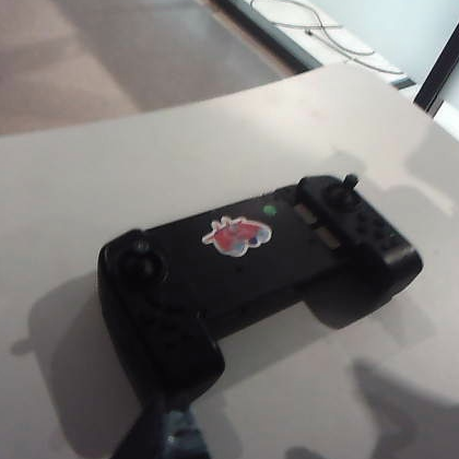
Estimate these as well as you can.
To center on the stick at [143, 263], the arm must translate left.
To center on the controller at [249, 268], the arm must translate right.
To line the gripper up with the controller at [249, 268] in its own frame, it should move 3 centimetres to the right and 11 centimetres down.
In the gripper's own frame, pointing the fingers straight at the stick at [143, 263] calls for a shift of 4 centimetres to the left and 9 centimetres down.
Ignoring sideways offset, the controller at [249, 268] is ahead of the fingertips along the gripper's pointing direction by 21 centimetres.
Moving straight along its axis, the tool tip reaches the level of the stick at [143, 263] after 18 centimetres.
